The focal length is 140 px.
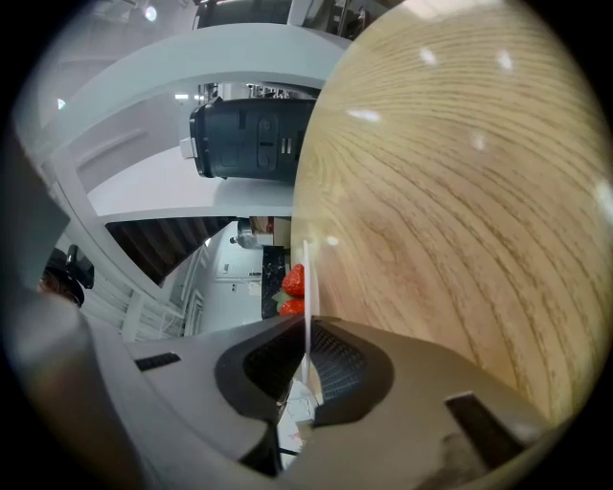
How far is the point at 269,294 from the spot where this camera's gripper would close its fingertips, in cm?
70.9

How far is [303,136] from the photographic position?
775 millimetres

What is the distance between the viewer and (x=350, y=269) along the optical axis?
0.13 meters

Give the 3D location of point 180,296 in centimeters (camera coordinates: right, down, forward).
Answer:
(-229.7, 99.5, 203.7)

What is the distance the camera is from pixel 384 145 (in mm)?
80

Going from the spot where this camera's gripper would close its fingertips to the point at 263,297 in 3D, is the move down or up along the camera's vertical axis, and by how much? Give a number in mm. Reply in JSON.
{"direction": "down", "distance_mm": 245}

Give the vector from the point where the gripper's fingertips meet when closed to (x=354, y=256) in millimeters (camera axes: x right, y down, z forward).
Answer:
(49, -40, 15)

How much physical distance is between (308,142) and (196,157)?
86.1 centimetres

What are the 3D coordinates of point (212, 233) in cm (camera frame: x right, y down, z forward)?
(-174.9, -15.8, 238.7)

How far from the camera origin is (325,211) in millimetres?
190

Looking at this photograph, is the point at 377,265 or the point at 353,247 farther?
the point at 353,247

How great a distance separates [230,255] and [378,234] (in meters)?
3.98

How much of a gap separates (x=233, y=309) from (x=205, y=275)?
1.10 metres

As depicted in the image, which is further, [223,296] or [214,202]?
[223,296]

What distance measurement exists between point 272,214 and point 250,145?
48.6cm

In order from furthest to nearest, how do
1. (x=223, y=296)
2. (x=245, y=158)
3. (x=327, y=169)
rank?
1. (x=223, y=296)
2. (x=245, y=158)
3. (x=327, y=169)

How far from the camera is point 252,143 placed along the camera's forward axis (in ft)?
2.47

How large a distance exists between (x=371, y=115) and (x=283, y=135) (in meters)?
0.88

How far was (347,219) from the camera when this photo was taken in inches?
5.29

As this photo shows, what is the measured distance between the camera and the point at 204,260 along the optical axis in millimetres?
3024

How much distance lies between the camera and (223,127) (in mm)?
656

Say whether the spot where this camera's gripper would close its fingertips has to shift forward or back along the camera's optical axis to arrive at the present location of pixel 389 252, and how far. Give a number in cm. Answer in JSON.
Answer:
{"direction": "back", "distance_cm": 2.3}

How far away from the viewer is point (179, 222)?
172.0 centimetres

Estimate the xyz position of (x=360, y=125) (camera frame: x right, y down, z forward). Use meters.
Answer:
(0.047, -0.101, 0.102)

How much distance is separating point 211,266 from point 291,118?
362.6cm

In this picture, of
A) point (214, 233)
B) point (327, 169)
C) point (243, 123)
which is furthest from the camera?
point (214, 233)

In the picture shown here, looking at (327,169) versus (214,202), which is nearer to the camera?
(327,169)
